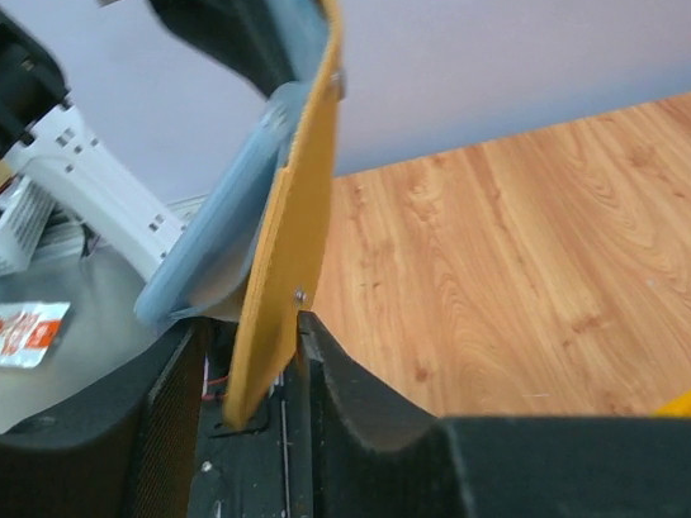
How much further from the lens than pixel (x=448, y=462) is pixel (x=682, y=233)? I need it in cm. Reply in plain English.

58.7cm more distance.

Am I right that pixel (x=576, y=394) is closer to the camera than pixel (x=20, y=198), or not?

Yep.

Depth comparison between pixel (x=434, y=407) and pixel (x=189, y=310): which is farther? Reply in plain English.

The more distant is pixel (x=434, y=407).

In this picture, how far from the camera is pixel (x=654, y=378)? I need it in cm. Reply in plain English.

52.2cm or so.

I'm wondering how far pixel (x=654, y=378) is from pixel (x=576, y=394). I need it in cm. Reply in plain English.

About 6.8cm apart.

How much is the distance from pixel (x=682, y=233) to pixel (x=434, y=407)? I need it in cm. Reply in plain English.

32.8cm or so.

